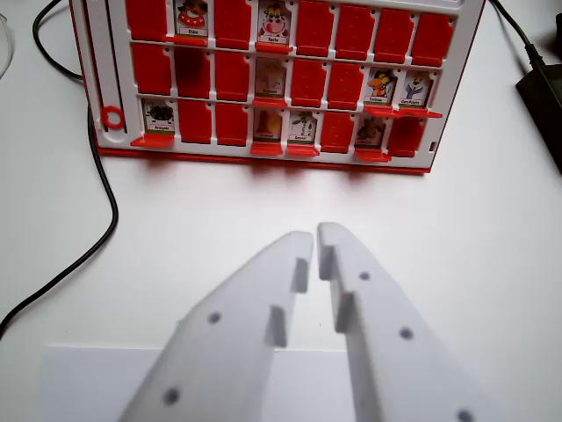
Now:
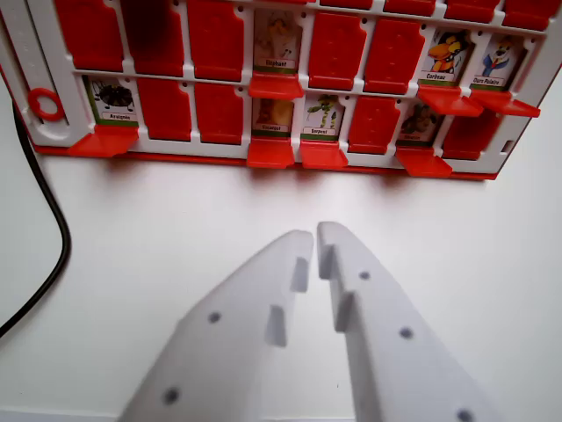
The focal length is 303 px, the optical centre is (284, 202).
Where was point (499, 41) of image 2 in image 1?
[414, 76]
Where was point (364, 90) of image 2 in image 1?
[328, 107]
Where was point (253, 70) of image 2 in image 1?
[255, 95]
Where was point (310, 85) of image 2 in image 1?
[292, 104]
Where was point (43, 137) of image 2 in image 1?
[106, 140]
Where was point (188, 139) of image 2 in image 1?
[208, 142]
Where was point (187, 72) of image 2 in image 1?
[211, 96]
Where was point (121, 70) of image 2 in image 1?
[169, 94]
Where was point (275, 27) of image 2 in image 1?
[269, 69]
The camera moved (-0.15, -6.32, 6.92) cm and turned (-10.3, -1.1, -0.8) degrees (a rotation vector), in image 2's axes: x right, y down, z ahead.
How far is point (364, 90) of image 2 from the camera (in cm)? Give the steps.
Match in image 1: (328, 107)
Lens distortion: small
Without the rotation = (328, 107) rotated by (10.3, 1.1, 0.8) degrees = (339, 43)
Disparity in y = 43 - 90 = -47 px
Pixels from centre = 43 - 202 = -159 px
Depth = (focal length * move down - pixels from centre * move ahead) / disparity = (303 * (-6.32) - (-159) * 6.92) / (-47) = (-1914.96 - (-1100.28)) / (-47) = -814.68 / (-47) = 17.3 cm
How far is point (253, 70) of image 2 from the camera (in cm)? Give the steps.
Match in image 1: (255, 95)
Lens distortion: small
Without the rotation = (255, 95) rotated by (10.3, 1.1, 0.8) degrees = (261, 29)
Disparity in y = 29 - 70 = -41 px
Pixels from centre = 29 - 202 = -173 px
Depth = (focal length * move down - pixels from centre * move ahead) / disparity = (303 * (-6.32) - (-173) * 6.92) / (-41) = (-1914.96 - (-1197.16)) / (-41) = -717.8 / (-41) = 17.5 cm
